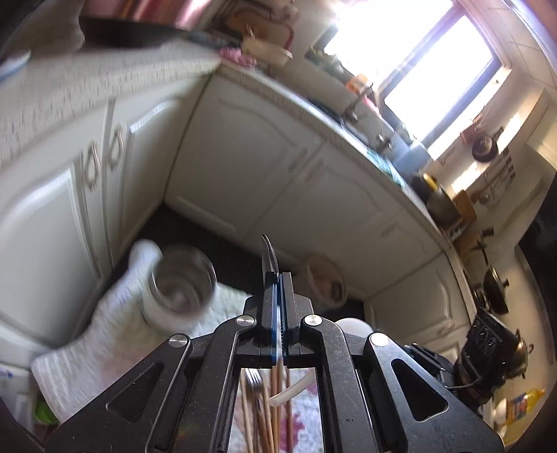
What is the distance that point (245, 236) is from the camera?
1.046 metres

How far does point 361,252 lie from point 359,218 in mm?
231

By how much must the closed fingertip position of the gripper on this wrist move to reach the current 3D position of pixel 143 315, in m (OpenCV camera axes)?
(-0.206, 0.102, 0.140)

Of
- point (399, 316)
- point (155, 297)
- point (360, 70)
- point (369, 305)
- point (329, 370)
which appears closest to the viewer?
point (329, 370)

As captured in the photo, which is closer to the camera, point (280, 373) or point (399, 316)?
point (280, 373)

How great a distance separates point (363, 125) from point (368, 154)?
0.438 metres

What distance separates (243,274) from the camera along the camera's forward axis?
1.035m

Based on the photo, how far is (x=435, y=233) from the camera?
2.828ft

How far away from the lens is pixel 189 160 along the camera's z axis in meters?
0.788

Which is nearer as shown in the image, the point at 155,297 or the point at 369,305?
the point at 155,297

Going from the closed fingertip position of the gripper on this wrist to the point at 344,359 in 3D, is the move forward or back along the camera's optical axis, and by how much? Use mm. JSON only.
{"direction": "back", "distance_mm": 72}

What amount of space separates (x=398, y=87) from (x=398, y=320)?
4.726 ft

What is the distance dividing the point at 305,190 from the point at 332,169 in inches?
5.60

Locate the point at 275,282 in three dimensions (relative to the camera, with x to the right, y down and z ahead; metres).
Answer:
(0.000, 0.029, 0.112)

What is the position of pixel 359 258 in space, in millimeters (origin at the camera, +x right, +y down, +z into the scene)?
(435, 155, 1051)

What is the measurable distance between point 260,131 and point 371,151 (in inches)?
17.47

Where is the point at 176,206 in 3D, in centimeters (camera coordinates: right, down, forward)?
(-48.0, -10.5, 96.2)

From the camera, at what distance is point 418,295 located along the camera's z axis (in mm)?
984

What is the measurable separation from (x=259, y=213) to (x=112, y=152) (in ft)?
2.220

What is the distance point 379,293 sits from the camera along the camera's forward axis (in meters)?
1.256

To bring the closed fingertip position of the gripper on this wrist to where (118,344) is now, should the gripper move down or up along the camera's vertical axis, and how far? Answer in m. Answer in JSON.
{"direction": "down", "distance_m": 0.135}

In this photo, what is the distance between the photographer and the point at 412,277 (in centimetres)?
108.0

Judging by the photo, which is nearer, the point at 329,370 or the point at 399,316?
the point at 329,370

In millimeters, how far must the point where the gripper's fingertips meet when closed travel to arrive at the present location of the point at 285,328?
50

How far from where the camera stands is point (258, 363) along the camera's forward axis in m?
0.069

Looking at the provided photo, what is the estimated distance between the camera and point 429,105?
100.4 cm

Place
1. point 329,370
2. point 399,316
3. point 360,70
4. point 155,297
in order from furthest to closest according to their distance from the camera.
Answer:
point 399,316 → point 360,70 → point 155,297 → point 329,370
